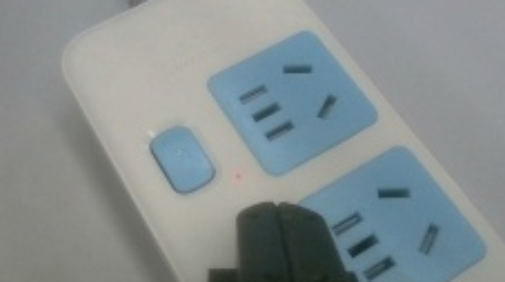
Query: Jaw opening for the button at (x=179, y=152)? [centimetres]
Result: To grasp the button at (x=179, y=152), the gripper must open about 1.1 centimetres.
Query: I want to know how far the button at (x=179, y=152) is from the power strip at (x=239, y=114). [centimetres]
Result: The vector from the button at (x=179, y=152) to the power strip at (x=239, y=114) has a length of 1.8 centimetres.
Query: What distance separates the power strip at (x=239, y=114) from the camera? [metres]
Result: From the viewpoint of this photo, the power strip at (x=239, y=114) is 0.125 metres away.
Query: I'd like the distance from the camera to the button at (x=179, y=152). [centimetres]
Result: The estimated depth of the button at (x=179, y=152) from the camera is 12.1 centimetres.
